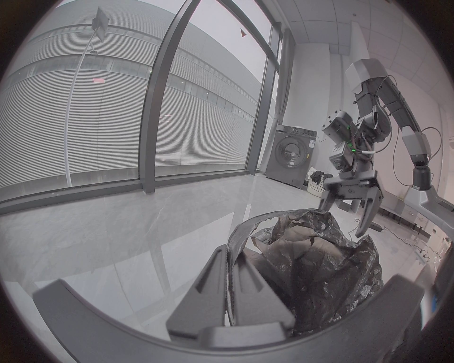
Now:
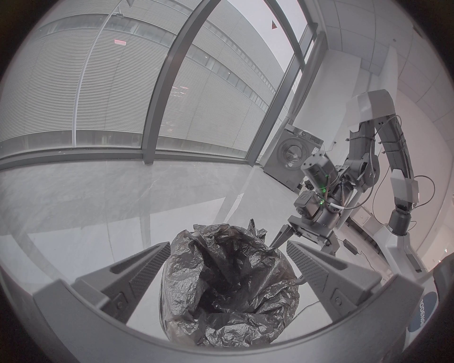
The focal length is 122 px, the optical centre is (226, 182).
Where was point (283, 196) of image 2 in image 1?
[294, 195]
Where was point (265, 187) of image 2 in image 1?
[274, 191]
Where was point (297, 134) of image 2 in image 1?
[290, 132]
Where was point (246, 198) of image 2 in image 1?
[260, 207]
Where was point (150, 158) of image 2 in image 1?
[151, 186]
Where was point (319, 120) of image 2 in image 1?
[306, 113]
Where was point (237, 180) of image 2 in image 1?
[244, 191]
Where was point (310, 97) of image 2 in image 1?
[291, 95]
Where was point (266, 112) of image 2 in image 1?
[254, 118]
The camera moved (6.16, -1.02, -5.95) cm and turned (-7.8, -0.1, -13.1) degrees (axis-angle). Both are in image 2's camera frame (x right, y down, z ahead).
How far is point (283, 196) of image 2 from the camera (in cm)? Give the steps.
Same point in image 1: (294, 195)
Lens distortion: too large to triangulate
Depth by eye ~ 129.3 cm
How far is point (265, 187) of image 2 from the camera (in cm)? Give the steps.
Same point in image 1: (274, 191)
Lens distortion: small
Without the rotation = (274, 191) rotated by (7.8, 0.1, 13.1) degrees = (273, 185)
Disparity in x = 273 - 265 = 8 px, too small to triangulate
Depth by eye ~ 131.4 cm
